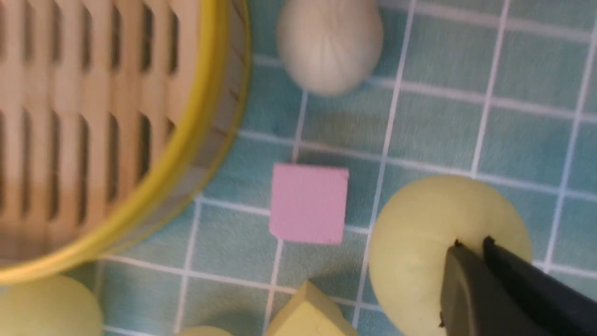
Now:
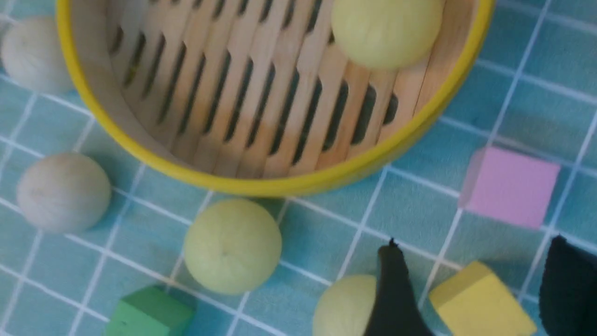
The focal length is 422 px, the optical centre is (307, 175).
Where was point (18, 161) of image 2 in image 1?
out of view
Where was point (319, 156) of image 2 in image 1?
[104, 209]
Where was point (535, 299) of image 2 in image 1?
[372, 307]
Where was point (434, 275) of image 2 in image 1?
[271, 304]
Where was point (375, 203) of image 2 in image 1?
[193, 241]
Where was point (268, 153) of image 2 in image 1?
[49, 218]
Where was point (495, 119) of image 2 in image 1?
[297, 126]
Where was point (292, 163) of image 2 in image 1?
[78, 224]
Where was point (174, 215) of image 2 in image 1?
out of view
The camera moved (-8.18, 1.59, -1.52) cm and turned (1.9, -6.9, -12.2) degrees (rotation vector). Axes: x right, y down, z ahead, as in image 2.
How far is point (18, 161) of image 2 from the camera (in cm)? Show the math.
Same point in image 1: out of view, so can't triangulate
Depth by eye ≈ 28.9 cm
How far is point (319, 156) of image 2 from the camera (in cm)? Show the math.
Same point in image 1: (104, 209)
Lens distortion: small
Without the rotation = (104, 209) rotated by (-1.9, 6.9, 12.2) degrees = (159, 185)
Disparity in x = 159 − 319 = -160 px
Pixels from centre = 159 − 307 = -148 px
Depth = (focal length × move right − pixels from centre × move ahead) ÷ disparity = (422 × (-8.18) − (-148) × (-1.52)) ÷ (-160) = (-3451.96 − 224.96) ÷ (-160) = -3676.92 ÷ (-160) = 23.0 cm
